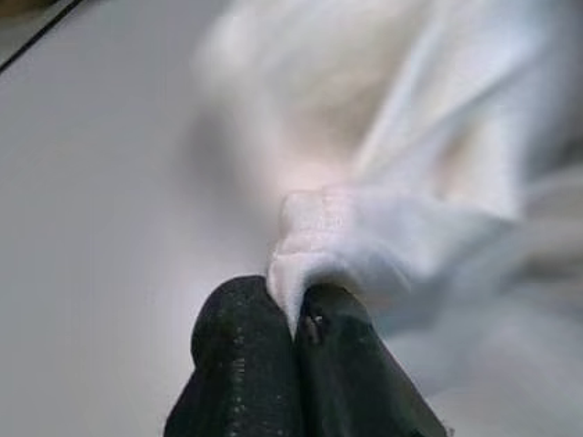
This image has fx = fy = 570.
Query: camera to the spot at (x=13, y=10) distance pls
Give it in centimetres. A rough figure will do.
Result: About 87 cm.
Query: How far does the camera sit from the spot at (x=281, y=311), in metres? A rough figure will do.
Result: About 0.08 m.
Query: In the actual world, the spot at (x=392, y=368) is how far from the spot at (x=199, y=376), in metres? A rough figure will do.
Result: About 0.02 m.
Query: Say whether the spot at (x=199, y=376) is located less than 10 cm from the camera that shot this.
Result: Yep.
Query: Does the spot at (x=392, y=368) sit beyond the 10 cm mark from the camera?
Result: Nope.
